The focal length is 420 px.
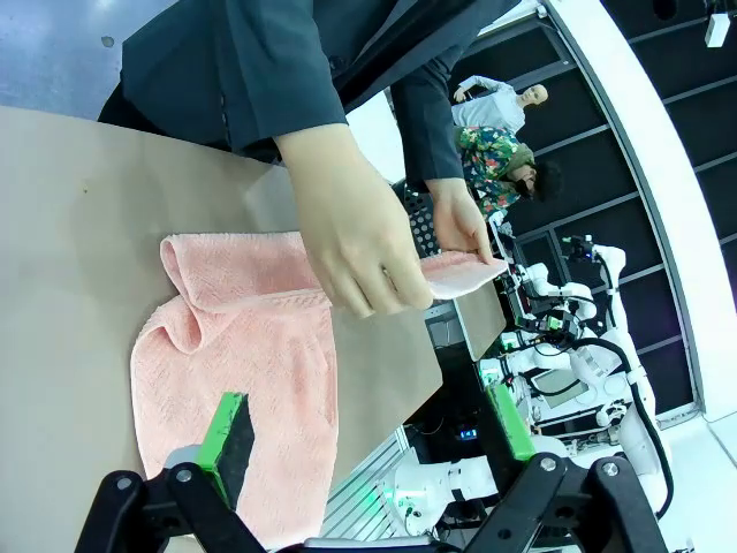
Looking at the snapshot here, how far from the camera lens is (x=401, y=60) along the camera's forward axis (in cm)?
61.1

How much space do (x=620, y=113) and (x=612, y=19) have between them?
1311mm

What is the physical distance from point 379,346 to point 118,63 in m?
1.721

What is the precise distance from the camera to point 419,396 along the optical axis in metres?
1.029

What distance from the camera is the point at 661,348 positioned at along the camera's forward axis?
4.038m

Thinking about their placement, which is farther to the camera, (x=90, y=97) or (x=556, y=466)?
(x=90, y=97)

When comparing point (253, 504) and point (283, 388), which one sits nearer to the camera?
point (253, 504)

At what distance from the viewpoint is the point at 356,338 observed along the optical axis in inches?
33.81

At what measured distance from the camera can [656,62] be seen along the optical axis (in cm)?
357.0

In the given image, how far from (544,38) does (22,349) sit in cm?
574.0

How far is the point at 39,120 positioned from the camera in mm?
360

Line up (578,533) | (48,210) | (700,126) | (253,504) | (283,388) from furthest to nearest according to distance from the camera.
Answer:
(700,126) → (283,388) → (253,504) → (48,210) → (578,533)

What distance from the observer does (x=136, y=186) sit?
48.4 centimetres

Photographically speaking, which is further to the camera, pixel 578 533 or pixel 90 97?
pixel 90 97

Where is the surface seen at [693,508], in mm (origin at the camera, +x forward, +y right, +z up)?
(2442, 2874, -1980)

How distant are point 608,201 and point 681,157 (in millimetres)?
1077

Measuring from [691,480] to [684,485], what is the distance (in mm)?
89

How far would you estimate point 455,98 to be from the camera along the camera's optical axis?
3101 millimetres

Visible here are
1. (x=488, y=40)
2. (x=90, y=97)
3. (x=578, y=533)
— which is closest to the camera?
(x=578, y=533)

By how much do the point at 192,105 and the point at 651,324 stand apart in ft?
16.776

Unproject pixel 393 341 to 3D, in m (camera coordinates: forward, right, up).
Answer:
(0.994, 0.063, -0.140)

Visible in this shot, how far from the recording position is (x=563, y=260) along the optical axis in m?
4.611

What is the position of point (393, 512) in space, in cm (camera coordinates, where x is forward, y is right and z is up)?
(98.6, 6.9, -60.2)
